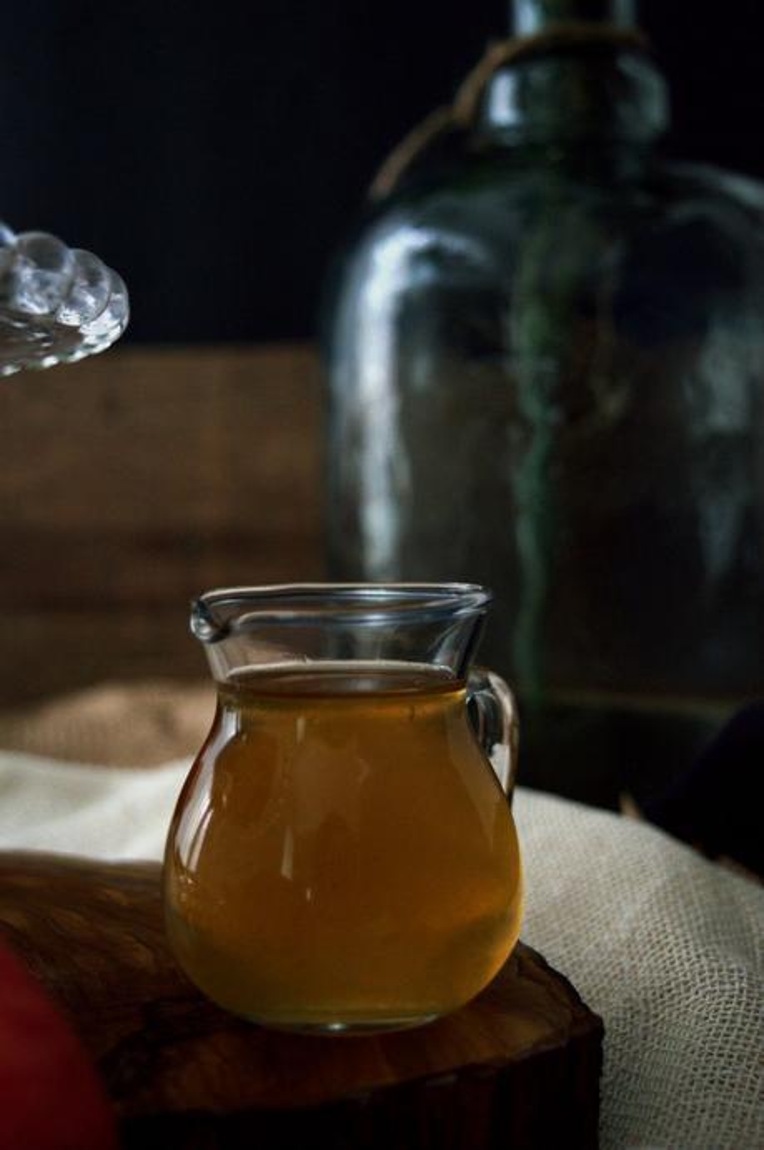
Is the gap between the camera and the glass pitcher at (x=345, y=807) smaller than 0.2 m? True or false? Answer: False
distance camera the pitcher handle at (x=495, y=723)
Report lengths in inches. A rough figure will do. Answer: Around 19 in
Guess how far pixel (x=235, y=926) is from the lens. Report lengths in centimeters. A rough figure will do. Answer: Around 44 cm
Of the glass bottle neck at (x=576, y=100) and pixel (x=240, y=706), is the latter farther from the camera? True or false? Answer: False
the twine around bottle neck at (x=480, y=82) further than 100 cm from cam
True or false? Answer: False
